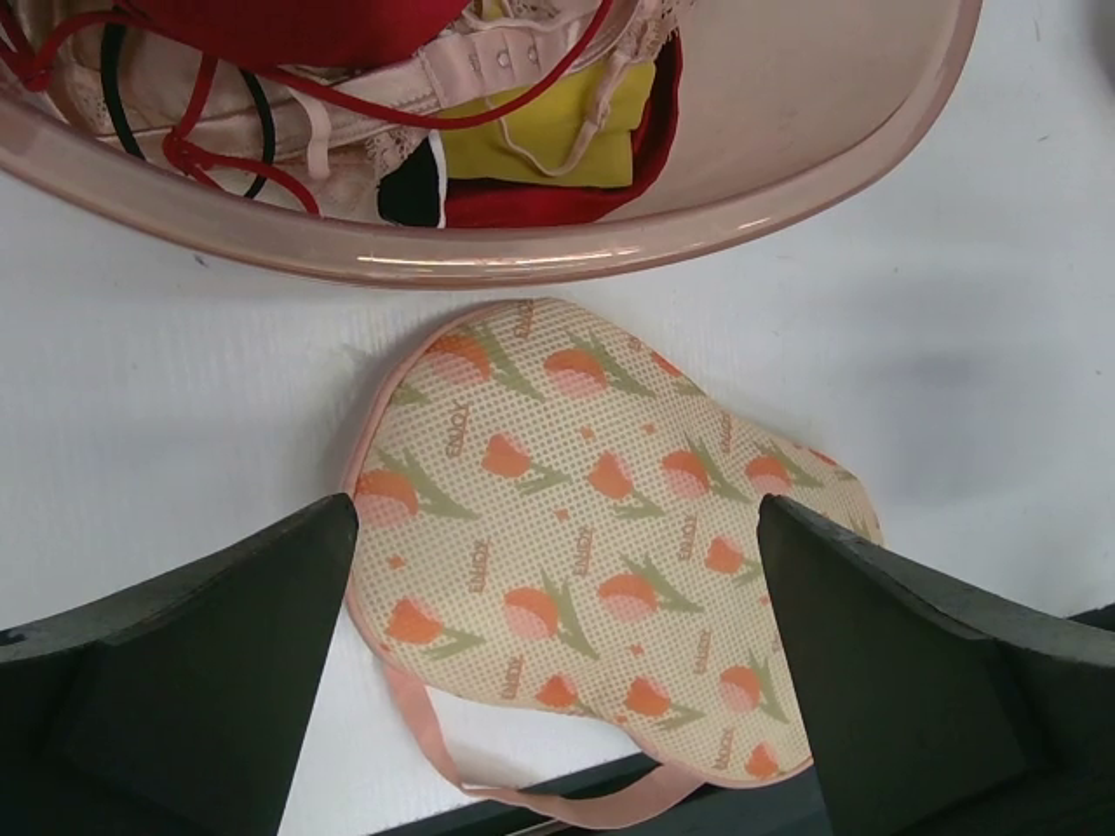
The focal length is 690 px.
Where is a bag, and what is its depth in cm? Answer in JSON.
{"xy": [554, 495], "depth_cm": 30.0}
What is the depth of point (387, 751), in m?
0.325
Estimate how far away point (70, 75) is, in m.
0.209
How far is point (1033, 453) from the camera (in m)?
0.480
